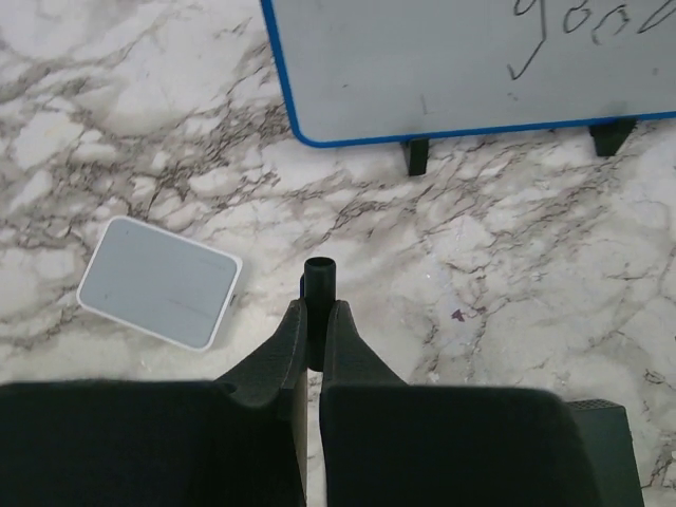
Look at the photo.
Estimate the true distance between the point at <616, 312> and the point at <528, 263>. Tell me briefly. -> As the crow flies, the point at <616, 312> to the point at <528, 263> is 6.8 cm.
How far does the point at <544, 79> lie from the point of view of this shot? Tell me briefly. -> From where the picture was taken, the point at <544, 79> is about 25.0 cm away.
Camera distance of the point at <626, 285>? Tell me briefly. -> From the lens, the point at <626, 285> is about 28.9 cm away.
